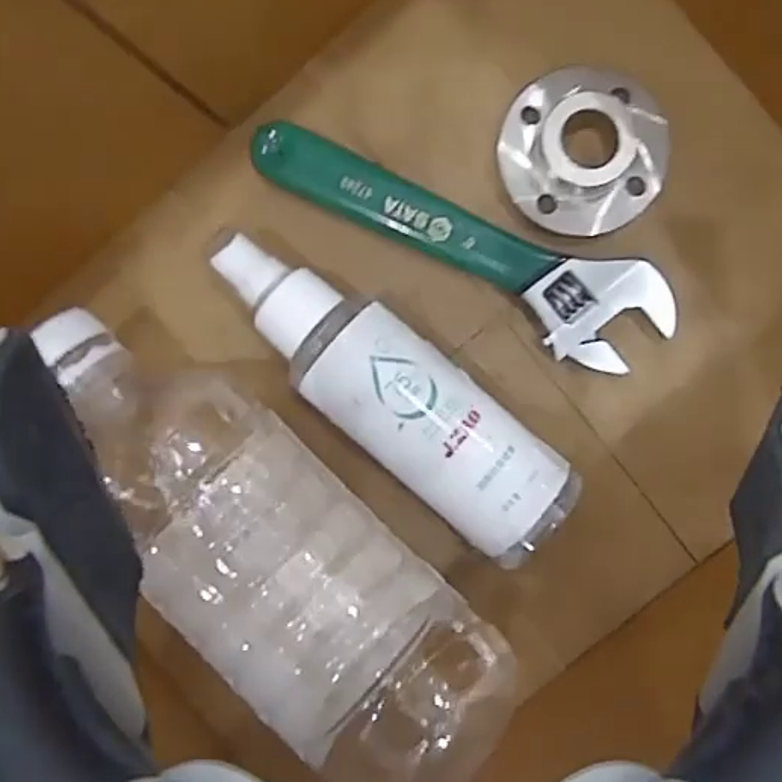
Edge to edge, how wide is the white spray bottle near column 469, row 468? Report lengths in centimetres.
3.9 centimetres
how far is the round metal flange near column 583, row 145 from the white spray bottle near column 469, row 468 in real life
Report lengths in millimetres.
116 millimetres
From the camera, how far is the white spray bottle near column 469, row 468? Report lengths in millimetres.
221 millimetres
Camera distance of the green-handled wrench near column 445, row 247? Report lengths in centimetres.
24.4 centimetres
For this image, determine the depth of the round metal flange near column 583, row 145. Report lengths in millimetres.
246 millimetres
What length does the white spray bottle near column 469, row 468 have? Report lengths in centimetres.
14.3 centimetres
